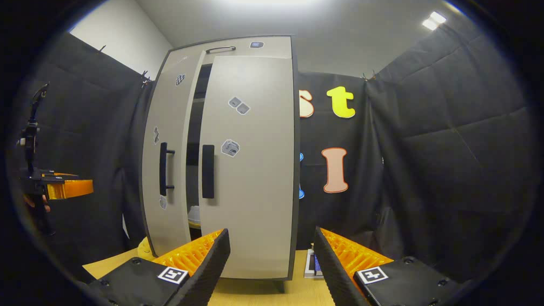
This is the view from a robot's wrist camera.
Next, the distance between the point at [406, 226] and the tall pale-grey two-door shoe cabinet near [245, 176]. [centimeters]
~89.4cm
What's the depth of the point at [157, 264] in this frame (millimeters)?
~61mm
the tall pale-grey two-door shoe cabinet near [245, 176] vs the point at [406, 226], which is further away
the point at [406, 226]
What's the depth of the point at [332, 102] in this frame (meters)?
~1.107m
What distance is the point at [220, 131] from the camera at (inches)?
~15.9in
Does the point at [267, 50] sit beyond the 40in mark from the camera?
no
